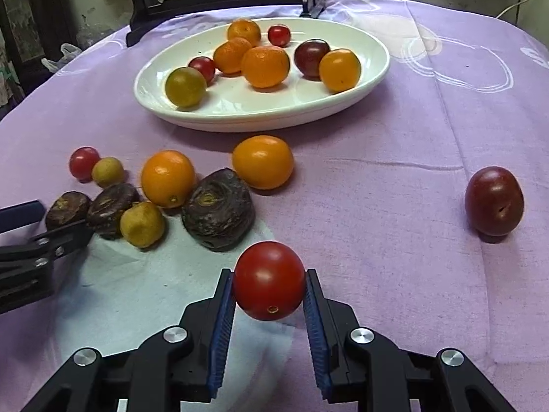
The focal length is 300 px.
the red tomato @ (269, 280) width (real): 2.7 cm
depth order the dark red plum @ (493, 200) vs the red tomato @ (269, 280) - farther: the dark red plum
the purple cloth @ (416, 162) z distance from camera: 19.9 cm
